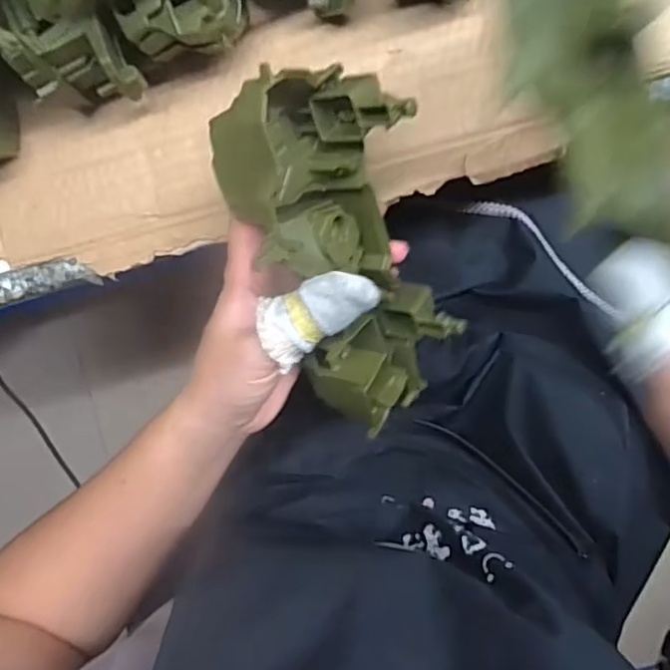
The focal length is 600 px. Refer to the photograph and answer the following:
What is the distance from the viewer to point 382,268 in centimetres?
29.8

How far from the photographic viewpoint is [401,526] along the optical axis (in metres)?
0.371

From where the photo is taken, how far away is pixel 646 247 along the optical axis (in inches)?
9.24

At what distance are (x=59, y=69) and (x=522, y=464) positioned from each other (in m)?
0.379

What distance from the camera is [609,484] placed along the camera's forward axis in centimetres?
42.5

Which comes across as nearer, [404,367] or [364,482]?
[404,367]

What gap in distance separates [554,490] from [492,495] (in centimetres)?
5.1

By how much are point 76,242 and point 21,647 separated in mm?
214

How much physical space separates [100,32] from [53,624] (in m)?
0.300

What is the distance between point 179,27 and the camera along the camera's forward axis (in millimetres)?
280

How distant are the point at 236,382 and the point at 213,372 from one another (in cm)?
1.4

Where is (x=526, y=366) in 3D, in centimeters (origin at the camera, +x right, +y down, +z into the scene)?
(14.1, 2.3, 44.1)

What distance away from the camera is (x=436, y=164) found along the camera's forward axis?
0.319 metres

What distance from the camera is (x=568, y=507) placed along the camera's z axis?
16.93 inches

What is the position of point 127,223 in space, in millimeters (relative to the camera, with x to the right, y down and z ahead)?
(-117, -62, 336)

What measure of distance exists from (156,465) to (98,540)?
0.192 feet

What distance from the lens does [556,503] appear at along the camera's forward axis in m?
0.430

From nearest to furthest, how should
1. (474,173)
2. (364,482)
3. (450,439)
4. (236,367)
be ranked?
1. (236,367)
2. (474,173)
3. (364,482)
4. (450,439)

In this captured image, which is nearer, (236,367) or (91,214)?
(236,367)

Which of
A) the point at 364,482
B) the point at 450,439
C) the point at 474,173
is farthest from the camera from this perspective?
the point at 450,439

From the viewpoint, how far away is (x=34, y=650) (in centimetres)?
30.2

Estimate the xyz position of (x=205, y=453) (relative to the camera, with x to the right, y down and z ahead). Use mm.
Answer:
(-66, 60, 304)
